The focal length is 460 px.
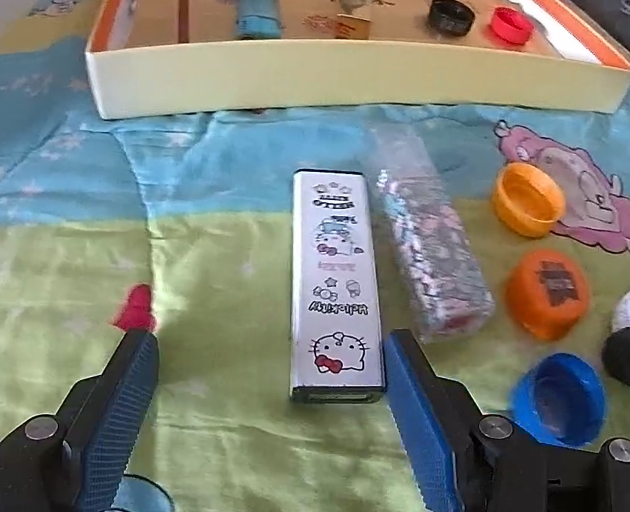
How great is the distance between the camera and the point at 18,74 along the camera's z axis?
19.0 cm

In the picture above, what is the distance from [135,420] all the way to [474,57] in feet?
0.645

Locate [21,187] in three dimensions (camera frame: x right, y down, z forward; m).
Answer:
(-0.113, -0.025, 0.149)

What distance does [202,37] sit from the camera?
0.715 feet

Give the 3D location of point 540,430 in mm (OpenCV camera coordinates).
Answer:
(65, 51, 113)

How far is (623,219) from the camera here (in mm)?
182

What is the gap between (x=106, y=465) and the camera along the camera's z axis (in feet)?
0.249

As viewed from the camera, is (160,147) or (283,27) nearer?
(160,147)

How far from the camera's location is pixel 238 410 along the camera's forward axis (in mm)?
118

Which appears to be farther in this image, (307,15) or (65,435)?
(307,15)

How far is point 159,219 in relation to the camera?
15.0 cm

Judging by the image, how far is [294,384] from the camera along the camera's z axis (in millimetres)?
117

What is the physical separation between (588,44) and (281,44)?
0.746 ft

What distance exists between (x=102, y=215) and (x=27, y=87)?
0.104 metres

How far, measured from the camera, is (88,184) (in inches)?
6.07

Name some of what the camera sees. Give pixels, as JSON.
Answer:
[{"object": "clear sequin-filled rectangular box", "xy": [429, 244]}]

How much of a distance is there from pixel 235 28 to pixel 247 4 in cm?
1.7

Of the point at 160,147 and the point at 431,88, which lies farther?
the point at 431,88
